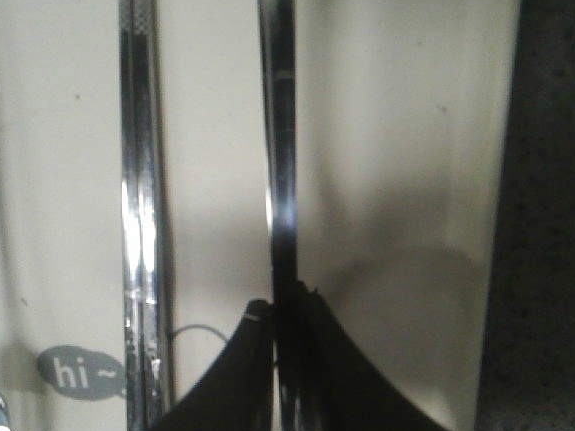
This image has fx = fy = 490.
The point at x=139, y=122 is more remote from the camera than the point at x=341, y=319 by 33 mm.
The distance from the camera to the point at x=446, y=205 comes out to 121 mm.
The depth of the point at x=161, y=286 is 142 mm.
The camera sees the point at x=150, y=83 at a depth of 131 mm.
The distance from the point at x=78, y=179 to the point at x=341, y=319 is 89 mm.
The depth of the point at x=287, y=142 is 108 mm.
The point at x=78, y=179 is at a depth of 143 mm.
